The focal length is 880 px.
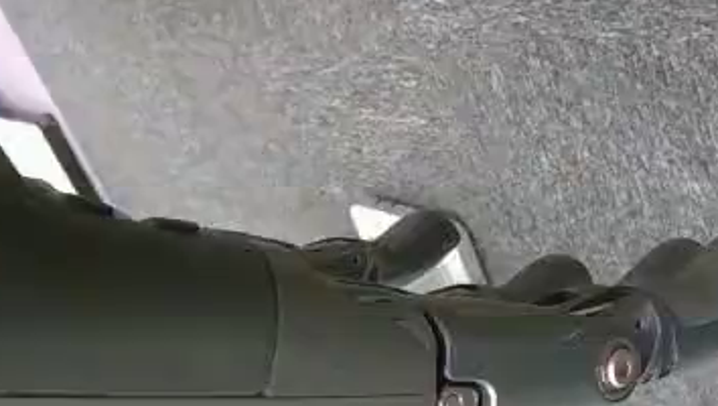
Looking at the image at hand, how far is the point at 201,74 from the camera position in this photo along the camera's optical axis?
1678 mm

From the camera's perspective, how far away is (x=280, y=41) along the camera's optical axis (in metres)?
1.37

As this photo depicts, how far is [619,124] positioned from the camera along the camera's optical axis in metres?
0.87

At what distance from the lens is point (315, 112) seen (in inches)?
55.44

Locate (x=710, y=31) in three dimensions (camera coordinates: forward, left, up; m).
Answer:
(0.714, -0.303, 0.148)

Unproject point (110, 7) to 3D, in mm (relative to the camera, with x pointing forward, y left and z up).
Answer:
(1874, 490, 399)

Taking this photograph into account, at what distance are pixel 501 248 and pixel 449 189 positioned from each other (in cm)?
10.8

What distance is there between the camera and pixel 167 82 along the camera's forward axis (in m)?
1.85

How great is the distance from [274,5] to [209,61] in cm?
33.3

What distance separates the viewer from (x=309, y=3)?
1240mm

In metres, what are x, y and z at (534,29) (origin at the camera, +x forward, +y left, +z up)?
(0.899, -0.183, 0.182)

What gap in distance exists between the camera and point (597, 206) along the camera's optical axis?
3.204 ft

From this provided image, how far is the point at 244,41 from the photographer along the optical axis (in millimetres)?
1474

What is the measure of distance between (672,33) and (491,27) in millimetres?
246

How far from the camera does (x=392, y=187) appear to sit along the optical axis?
133.9cm
